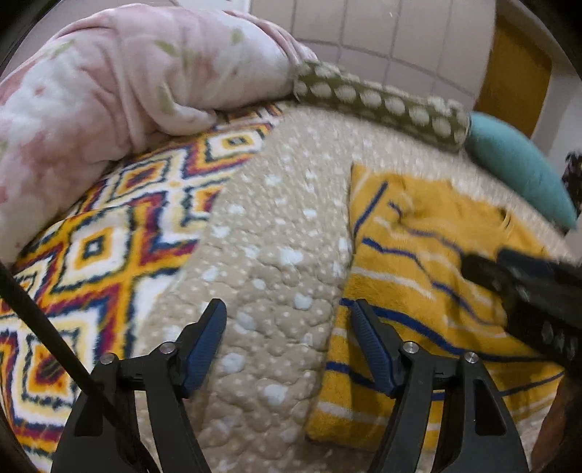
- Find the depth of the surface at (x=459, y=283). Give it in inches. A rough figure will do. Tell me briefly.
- Maybe 5 in.
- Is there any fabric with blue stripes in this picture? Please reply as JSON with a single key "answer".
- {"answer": "yes"}
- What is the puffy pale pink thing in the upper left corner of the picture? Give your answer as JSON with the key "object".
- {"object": "a bunched-up pale pink bedcover with a white pattern"}
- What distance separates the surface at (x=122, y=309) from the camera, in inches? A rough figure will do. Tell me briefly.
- Around 5 in.
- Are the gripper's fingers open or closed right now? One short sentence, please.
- The gripper is open, with a clear gap between its black fingers.
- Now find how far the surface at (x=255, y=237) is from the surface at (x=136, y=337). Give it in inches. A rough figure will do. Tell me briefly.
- About 5 in apart.
